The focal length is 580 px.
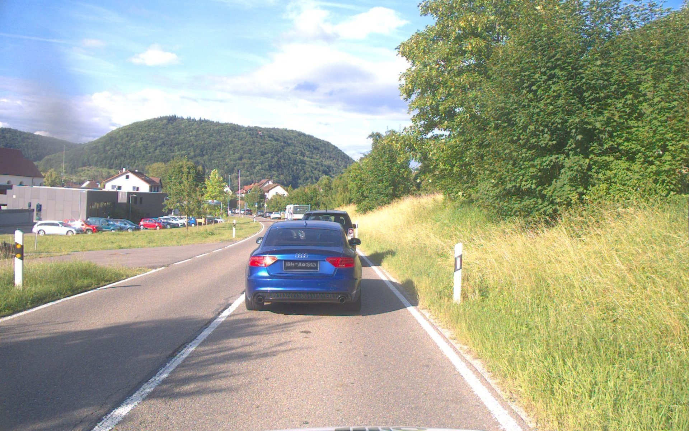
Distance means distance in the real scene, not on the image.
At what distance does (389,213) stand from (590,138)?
84.3ft

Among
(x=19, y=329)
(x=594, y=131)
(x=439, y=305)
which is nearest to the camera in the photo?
(x=19, y=329)

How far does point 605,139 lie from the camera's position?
51.8 ft

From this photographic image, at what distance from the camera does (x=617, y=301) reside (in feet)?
22.6

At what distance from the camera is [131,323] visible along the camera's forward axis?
310 inches

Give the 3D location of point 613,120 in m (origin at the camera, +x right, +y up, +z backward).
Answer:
(7.45, 2.46, -16.41)

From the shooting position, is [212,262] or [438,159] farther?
[438,159]

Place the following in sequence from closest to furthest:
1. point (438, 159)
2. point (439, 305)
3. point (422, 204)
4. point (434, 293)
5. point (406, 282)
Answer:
point (439, 305), point (434, 293), point (406, 282), point (438, 159), point (422, 204)

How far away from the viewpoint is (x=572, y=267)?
30.7ft

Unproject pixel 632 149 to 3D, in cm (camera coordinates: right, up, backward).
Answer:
(760, 161, -1561)

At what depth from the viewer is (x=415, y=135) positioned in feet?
87.4

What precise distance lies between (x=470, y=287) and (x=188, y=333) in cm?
500

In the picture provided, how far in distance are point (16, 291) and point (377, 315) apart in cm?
577

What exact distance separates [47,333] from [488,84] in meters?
19.3

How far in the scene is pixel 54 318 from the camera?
827 cm

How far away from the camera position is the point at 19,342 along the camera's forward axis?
6.69m

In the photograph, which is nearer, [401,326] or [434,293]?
[401,326]

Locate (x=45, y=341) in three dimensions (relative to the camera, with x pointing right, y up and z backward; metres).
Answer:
(-3.55, -1.43, -6.74)

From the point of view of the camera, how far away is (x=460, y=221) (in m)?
24.5

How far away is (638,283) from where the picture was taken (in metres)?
7.91

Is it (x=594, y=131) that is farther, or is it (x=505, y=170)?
(x=505, y=170)

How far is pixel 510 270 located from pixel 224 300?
16.8 ft

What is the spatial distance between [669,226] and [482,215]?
1209cm
